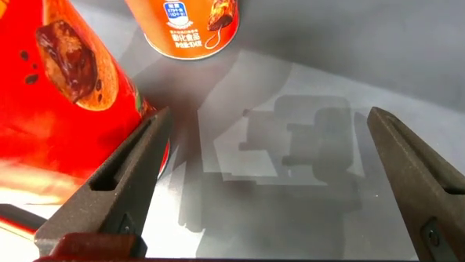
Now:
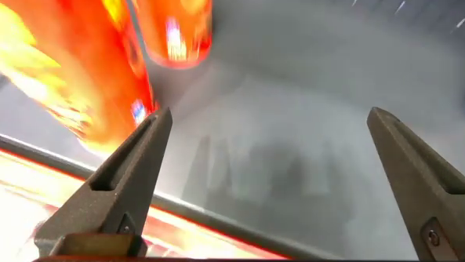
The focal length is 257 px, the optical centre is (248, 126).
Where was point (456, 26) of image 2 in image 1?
out of view
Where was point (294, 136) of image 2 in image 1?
[306, 151]
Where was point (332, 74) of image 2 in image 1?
[370, 40]
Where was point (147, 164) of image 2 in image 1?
on the gripper
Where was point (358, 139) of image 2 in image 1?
hidden
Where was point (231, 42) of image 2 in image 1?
hidden
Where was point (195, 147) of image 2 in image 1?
hidden
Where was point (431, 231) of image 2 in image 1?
on the gripper
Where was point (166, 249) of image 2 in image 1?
out of view
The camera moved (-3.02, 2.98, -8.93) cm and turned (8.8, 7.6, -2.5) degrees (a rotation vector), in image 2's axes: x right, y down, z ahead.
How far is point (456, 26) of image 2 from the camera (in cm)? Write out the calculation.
Same point in image 1: out of view, so can't triangulate
Depth: about 30.5 cm
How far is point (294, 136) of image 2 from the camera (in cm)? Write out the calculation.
Same point in image 1: (306, 151)
Lens distortion: small
With the camera's turn undone = (306, 151) rotated by (-8.8, -7.6, 2.5) degrees = (270, 193)
Parallax in y = 193 - 136 = 57 px
Pixels from centre = 193 - 126 = 67 px
Depth = (focal length * move down - pixels from centre * move ahead) / parallax = (257 * 2.98 - 67 * (-8.93)) / 57 = (765.86 - (-598.31)) / 57 = 1364.17 / 57 = 23.9 cm
